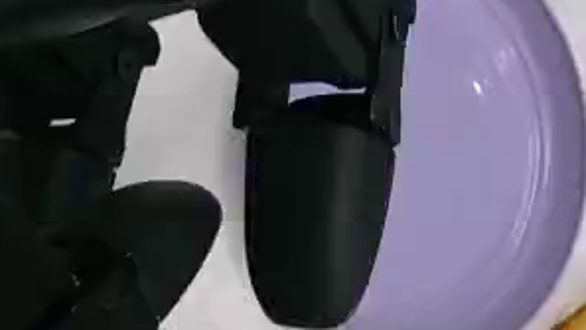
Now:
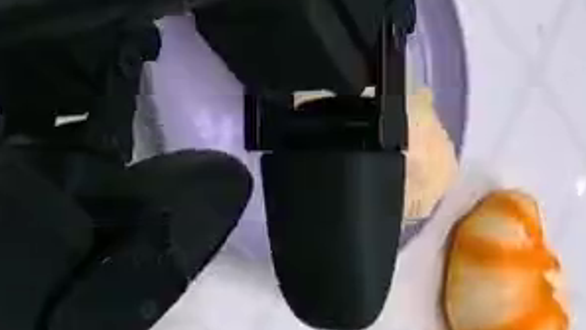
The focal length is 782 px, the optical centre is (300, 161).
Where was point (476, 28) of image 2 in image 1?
out of view
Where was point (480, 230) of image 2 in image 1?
out of view
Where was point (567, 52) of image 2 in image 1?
out of view
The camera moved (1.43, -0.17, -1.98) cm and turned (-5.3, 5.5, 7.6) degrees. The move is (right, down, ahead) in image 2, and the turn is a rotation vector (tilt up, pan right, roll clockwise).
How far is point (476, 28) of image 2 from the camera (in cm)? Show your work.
Match in image 1: out of view, so can't triangulate
Depth by eye ≈ 48.4 cm
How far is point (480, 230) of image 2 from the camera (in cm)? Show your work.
Match in image 1: out of view, so can't triangulate
Depth by eye ≈ 45.5 cm
